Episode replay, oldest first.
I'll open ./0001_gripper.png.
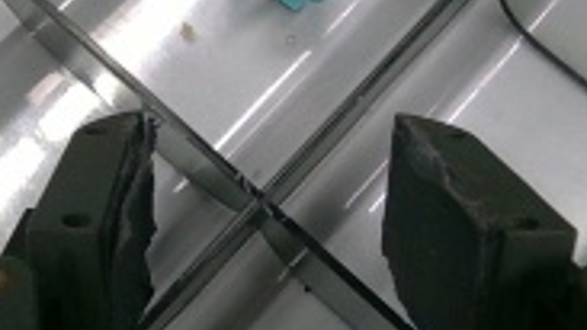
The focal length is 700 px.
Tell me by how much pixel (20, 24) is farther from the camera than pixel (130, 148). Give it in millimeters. 42 mm
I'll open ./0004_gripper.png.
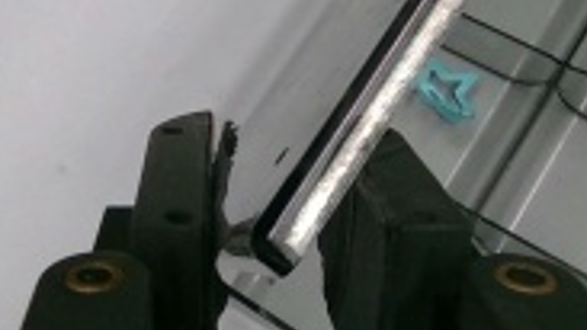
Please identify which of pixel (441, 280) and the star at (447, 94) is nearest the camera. pixel (441, 280)
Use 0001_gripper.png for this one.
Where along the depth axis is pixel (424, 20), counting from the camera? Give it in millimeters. 124 mm
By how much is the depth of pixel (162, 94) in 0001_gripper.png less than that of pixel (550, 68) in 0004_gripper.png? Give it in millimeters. 121 mm
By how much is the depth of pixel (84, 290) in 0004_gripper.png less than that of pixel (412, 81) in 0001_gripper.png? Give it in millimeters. 54 mm
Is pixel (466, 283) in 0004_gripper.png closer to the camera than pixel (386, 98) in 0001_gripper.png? yes
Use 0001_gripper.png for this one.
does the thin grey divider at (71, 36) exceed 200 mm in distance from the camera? no
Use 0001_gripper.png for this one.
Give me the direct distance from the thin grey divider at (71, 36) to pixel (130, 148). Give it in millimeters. 29 mm
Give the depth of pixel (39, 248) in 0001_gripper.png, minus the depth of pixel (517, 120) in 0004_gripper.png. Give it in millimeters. -191 mm
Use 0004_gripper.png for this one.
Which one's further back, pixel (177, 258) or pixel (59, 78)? pixel (59, 78)
